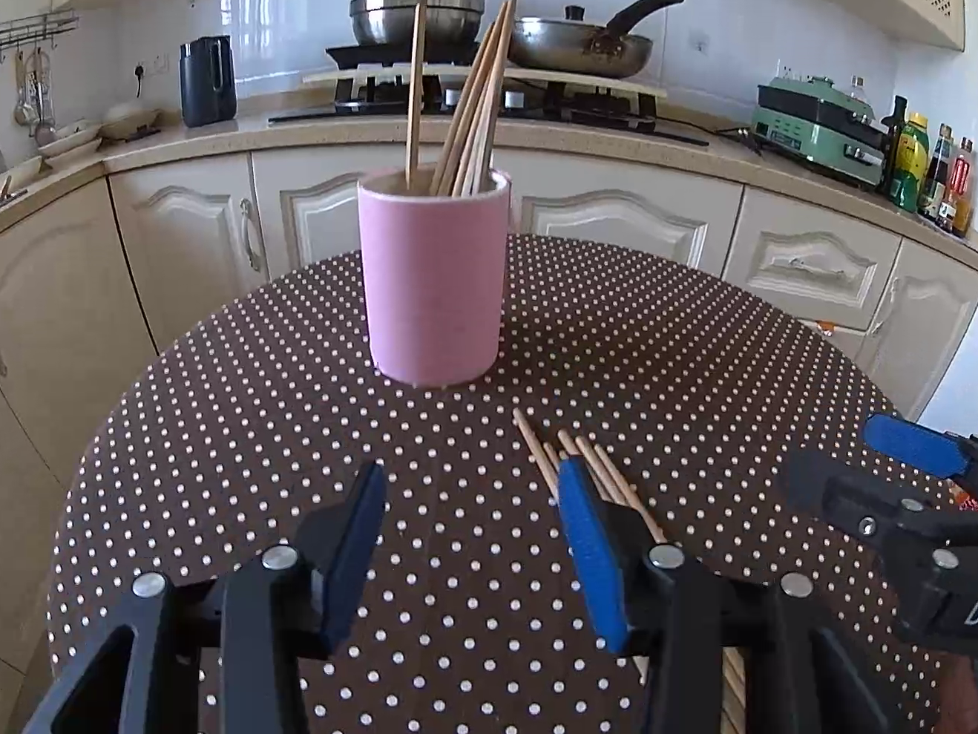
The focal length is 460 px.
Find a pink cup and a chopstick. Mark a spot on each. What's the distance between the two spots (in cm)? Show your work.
Pink cup: at (434, 254), depth ≈ 21.7 cm
Chopstick: at (418, 23), depth ≈ 25.3 cm
Gap across the image ≈ 18.0 cm
Depth gap = 25.3 - 21.7 = 3.6 cm
Straight-line distance = √(gap across the image² + depth gap²) = √(18.0² + 3.6²) = 18.4 cm
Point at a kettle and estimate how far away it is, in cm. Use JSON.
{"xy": [207, 63], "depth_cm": 78.4}
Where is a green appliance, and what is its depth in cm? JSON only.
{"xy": [821, 127], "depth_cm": 61.9}
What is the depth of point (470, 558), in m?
0.17
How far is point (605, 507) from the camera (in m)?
0.09
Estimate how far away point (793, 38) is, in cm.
79.6
